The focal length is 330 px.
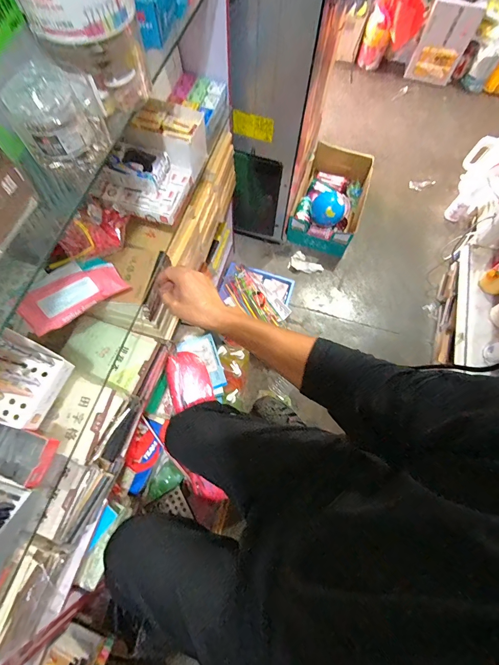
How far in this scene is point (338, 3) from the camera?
76.8 cm

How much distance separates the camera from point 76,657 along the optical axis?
2.227ft

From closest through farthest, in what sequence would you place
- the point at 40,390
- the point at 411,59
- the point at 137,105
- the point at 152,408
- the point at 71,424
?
the point at 137,105, the point at 40,390, the point at 71,424, the point at 152,408, the point at 411,59

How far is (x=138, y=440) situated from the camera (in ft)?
3.158

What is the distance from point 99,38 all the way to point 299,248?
115.8 centimetres

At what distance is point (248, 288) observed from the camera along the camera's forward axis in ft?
4.013

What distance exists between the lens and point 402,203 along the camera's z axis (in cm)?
155.1

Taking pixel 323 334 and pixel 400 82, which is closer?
pixel 323 334

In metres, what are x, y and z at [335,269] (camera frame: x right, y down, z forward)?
(0.378, -0.276, 1.435)

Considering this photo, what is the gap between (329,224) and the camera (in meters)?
1.387

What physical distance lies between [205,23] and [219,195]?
358 millimetres

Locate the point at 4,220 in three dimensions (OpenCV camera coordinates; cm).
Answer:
(-26.3, -12.0, 35.0)

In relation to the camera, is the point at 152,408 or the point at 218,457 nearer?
the point at 218,457

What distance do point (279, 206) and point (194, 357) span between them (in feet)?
2.090

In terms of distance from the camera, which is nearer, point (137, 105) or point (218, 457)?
point (137, 105)

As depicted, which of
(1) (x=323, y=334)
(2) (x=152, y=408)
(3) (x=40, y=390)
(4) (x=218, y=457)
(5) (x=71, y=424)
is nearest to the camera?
(3) (x=40, y=390)

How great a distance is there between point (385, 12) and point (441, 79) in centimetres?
50.9

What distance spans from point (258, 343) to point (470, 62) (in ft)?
8.155

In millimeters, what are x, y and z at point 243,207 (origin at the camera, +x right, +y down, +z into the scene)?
(-23, -488, 1264)

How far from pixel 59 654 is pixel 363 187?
181.6 cm

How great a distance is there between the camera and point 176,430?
0.724m

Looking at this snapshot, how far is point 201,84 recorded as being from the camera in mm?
770

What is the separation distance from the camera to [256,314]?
46.78 inches
